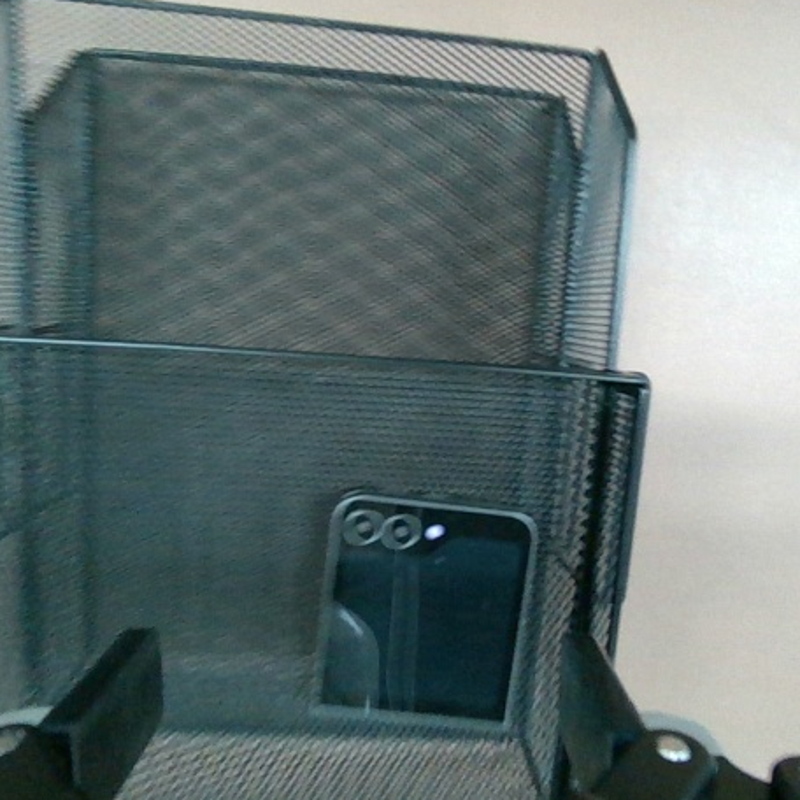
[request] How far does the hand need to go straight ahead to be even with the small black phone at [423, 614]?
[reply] The approach-axis offset between the TCP and the small black phone at [423, 614] is 7.3 centimeters.
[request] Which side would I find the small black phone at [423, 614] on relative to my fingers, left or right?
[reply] To grasp the small black phone at [423, 614], the jaws have to slide right.
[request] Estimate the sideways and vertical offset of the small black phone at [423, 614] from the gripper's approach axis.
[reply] Aligning the claw with the small black phone at [423, 614] in the tool frame takes 1.6 centimeters to the right and 2.4 centimeters down.
